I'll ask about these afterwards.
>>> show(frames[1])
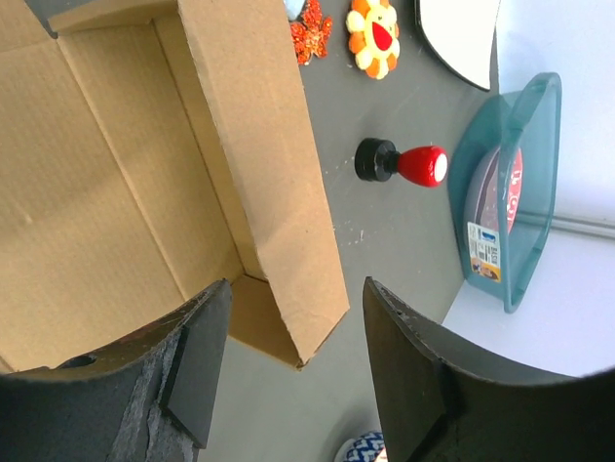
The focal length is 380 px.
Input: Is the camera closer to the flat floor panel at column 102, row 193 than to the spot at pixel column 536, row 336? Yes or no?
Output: yes
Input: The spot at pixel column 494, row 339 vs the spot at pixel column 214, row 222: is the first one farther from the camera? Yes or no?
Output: yes
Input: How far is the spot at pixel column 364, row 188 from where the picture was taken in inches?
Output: 15.0 inches.
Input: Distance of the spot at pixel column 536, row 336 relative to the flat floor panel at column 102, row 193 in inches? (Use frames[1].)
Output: roughly 26.7 inches
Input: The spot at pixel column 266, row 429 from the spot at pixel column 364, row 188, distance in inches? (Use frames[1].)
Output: Close to 9.6 inches.
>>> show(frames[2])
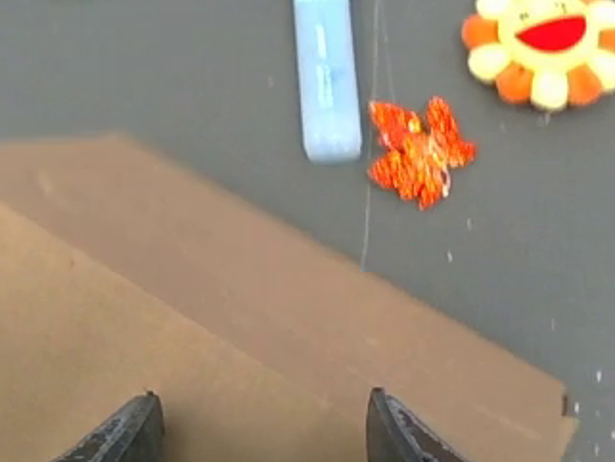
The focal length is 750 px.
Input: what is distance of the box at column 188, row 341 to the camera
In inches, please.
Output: I'd say 6.3 inches.
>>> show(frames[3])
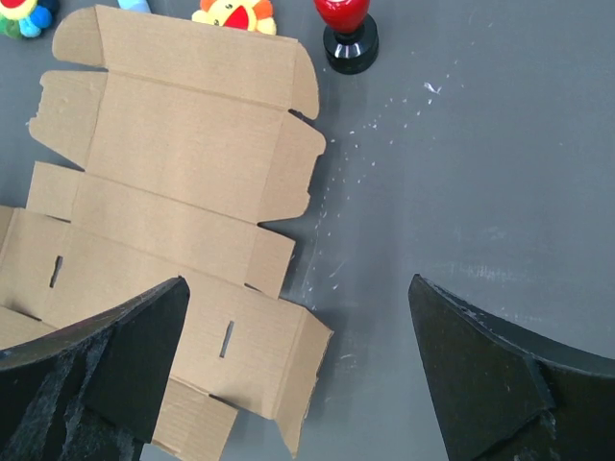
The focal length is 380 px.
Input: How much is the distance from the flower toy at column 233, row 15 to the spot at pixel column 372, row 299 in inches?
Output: The distance is about 9.8 inches.
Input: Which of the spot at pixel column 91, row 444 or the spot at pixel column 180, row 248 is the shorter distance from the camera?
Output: I'd say the spot at pixel column 91, row 444.
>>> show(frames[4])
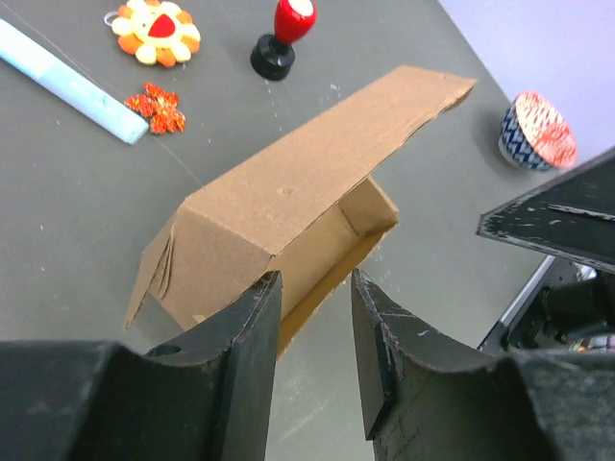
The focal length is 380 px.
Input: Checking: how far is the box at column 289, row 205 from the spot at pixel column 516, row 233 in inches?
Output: 5.2 inches
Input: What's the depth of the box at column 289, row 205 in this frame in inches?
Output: The box at column 289, row 205 sits about 5.5 inches away.
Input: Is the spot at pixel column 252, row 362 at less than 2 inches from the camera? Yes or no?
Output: no
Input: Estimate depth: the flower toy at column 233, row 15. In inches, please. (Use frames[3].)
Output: Its depth is about 11.7 inches.
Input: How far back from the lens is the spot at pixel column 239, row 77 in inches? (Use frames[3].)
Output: 11.3 inches.
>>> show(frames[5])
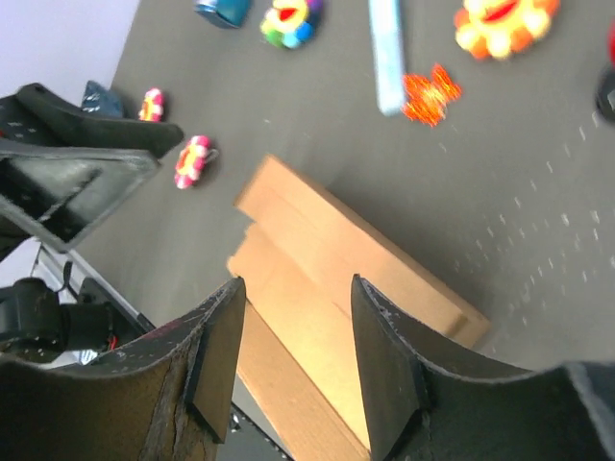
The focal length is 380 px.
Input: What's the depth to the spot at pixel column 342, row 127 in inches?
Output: It's 14.1 inches away.
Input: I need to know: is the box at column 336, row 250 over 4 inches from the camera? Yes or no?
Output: yes
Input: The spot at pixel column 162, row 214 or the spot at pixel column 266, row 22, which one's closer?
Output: The spot at pixel column 266, row 22 is in front.
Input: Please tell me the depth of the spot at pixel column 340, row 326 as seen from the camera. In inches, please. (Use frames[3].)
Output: Maybe 11.0 inches.
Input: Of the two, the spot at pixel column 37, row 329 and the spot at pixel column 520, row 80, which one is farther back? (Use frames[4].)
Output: The spot at pixel column 520, row 80 sits farther back.
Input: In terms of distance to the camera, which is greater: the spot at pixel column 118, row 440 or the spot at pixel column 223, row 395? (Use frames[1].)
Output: Probably the spot at pixel column 223, row 395.
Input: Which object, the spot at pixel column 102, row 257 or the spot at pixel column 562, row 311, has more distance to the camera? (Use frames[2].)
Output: the spot at pixel column 562, row 311
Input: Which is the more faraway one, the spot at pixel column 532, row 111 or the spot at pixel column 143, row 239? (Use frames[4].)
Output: The spot at pixel column 532, row 111 is the farther one.
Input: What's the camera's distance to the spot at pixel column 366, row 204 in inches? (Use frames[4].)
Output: Around 13.0 inches.
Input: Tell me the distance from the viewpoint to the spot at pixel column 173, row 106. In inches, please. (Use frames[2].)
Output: The spot at pixel column 173, row 106 sits about 12.7 inches away.
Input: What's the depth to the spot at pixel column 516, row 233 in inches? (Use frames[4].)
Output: About 7.8 inches from the camera.
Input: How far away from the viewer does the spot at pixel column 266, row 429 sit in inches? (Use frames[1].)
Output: Depth: 13.6 inches.
